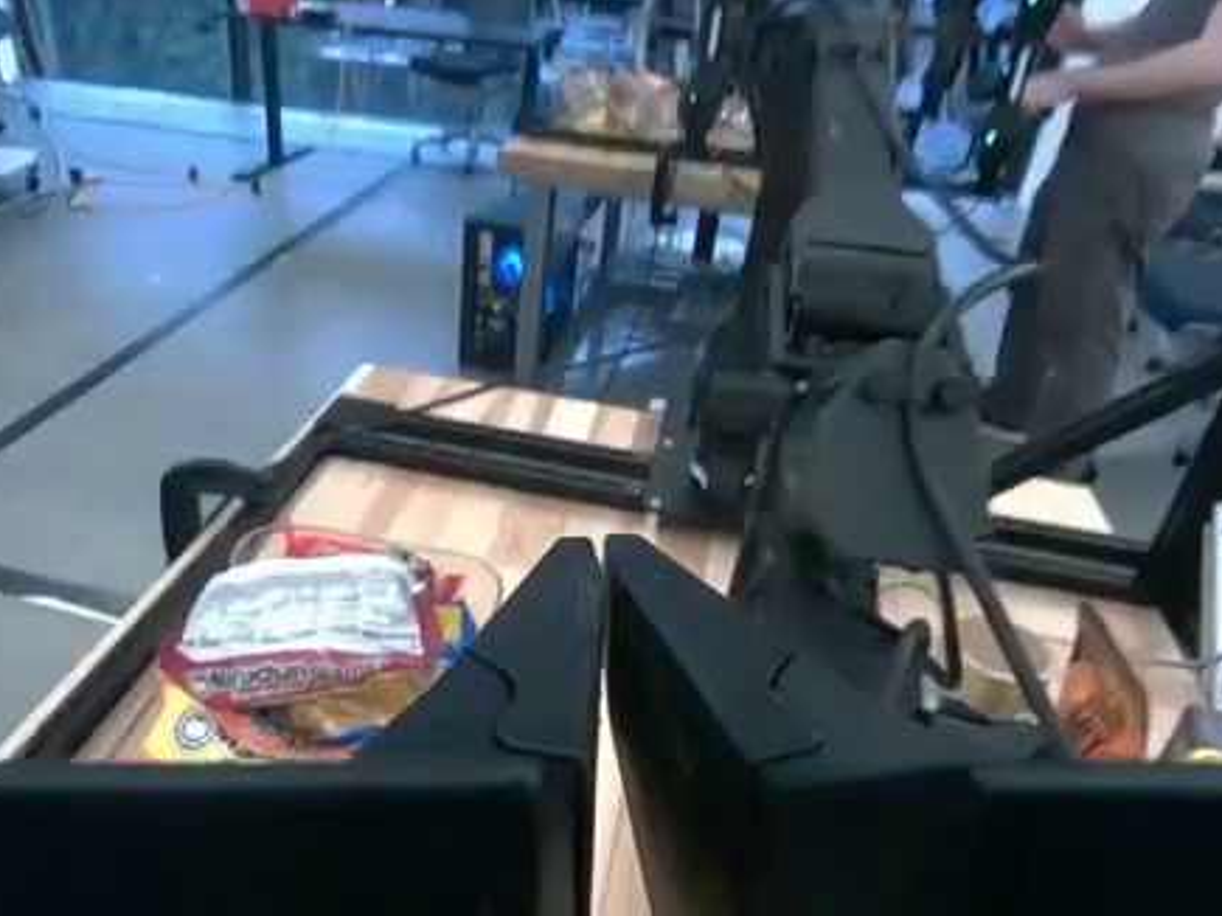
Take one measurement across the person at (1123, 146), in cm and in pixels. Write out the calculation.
Physical size ≈ 37.2 cm
Opposite edges: (1023, 96), (1199, 184)
Size in pixels = √((1199 - 1023)² + (184 - 96)²) = 197 px
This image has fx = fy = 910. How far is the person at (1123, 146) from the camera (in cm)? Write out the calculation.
Depth = focal length × physical size / size in pixels = 910 × 37.2 / 197 = 171.8 cm
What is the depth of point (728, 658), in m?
0.073
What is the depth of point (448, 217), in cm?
412.8
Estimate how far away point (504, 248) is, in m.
2.652
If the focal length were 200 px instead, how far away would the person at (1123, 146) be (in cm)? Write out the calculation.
Depth = focal length × physical size / size in pixels = 200 × 37.2 / 197 = 37.8 cm
